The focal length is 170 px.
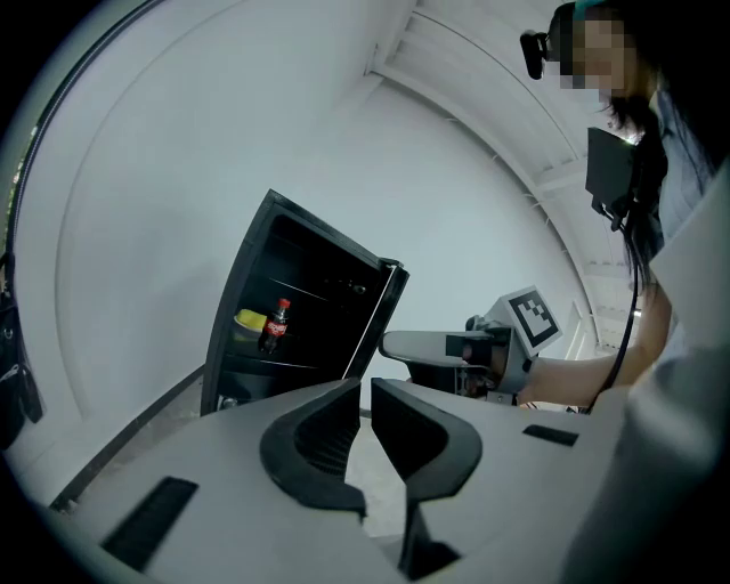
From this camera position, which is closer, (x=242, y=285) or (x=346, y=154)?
(x=242, y=285)

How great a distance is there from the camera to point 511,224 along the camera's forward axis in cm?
137.7

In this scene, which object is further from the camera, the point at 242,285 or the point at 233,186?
the point at 233,186

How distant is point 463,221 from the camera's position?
123.7cm

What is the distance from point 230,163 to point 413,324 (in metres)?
1.386

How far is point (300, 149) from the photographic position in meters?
0.893

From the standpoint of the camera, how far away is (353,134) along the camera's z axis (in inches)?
38.19

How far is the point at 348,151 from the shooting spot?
98.1 cm

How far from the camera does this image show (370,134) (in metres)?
0.998

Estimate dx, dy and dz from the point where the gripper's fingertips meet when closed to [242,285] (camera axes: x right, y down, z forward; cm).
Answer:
(-24.9, -6.6, 18.7)

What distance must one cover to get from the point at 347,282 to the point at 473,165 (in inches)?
66.91

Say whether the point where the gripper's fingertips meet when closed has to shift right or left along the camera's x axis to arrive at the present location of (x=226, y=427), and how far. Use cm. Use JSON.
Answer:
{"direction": "left", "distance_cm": 6.1}

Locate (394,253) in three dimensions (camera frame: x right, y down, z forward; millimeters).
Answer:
(196, -259, 1137)

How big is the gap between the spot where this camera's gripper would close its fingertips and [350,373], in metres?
0.426

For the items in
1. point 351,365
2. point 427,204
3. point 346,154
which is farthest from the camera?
point 427,204

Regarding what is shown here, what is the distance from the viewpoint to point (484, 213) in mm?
1282

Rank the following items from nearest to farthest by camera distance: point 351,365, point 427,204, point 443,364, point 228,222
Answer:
point 443,364
point 351,365
point 228,222
point 427,204

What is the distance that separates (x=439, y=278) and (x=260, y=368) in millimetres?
1239

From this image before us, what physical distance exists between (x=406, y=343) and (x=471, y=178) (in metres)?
1.762

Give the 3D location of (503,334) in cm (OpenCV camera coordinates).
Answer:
(13.0, 4.0, 13.4)

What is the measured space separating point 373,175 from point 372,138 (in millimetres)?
320

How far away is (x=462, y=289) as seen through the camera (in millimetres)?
1290

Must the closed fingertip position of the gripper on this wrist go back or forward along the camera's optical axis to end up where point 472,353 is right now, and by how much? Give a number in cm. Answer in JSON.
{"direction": "forward", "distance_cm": 3.2}

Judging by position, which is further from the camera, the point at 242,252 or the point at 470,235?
the point at 470,235

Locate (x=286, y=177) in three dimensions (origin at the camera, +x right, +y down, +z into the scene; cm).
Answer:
(-47.6, -70.1, 88.4)

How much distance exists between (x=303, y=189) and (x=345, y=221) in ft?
1.087

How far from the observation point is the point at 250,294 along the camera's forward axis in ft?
1.864
